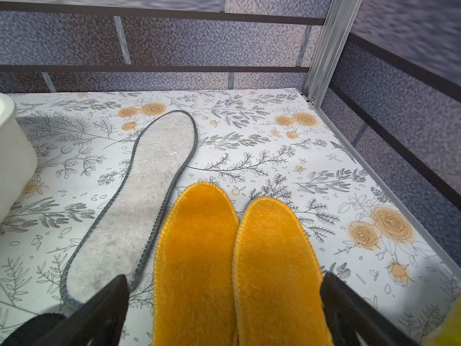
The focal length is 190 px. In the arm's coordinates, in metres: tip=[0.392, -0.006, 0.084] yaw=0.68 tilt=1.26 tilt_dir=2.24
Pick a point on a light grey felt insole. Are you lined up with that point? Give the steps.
Light grey felt insole: at (111, 251)
Spot straight below the gripper: (219, 316)
Error right in the image ≈ -0.092 m
Error up in the image ≈ 0.042 m
Image right, in the arm's axes = (cos(yaw), sin(yaw)) = (cos(0.68), sin(0.68)) = (0.778, 0.629)
Image up, in the arm's axes = (-sin(yaw), cos(yaw)) = (-0.629, 0.778)
Move = error right × image right + error up × image up = -0.092 × (0.778, 0.629) + 0.042 × (-0.629, 0.778) = (-0.098, -0.025) m
New position = tip + move = (0.392, -0.006) + (-0.098, -0.025) = (0.294, -0.031) m
Length of the move = √((-0.098)² + (-0.025)²) = 0.101 m
Lined up (within 0.02 m)? 0.101 ≥ 0.02, so no
